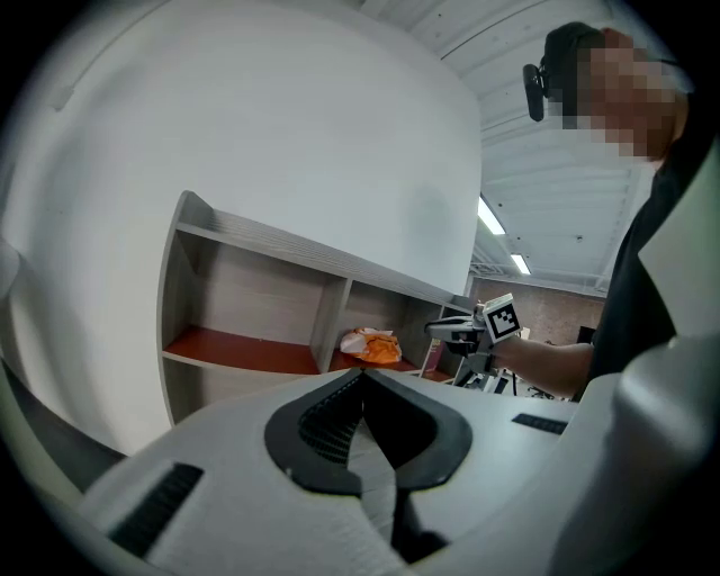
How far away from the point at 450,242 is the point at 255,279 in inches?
27.46

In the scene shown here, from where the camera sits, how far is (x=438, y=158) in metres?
0.557

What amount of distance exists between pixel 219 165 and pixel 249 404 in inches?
18.26

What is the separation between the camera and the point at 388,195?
1.560ft

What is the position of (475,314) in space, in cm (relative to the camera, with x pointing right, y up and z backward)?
(25.6, -6.5, -33.0)

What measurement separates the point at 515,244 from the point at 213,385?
455.5 cm

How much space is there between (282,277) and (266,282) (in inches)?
1.64

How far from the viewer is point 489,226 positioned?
1907 mm

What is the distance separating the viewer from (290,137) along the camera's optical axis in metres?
0.327

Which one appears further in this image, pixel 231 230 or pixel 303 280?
pixel 303 280

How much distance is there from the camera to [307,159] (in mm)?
357

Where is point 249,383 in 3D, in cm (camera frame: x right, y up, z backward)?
(-29.3, -26.3, -37.2)

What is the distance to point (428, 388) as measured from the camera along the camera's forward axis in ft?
0.257

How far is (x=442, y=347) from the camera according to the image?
2.048 feet

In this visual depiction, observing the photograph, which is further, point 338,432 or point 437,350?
point 437,350

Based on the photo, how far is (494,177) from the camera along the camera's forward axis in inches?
59.95

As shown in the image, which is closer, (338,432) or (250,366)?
(338,432)

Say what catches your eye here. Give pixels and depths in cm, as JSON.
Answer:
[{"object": "pack", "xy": [371, 345], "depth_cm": 44.3}]
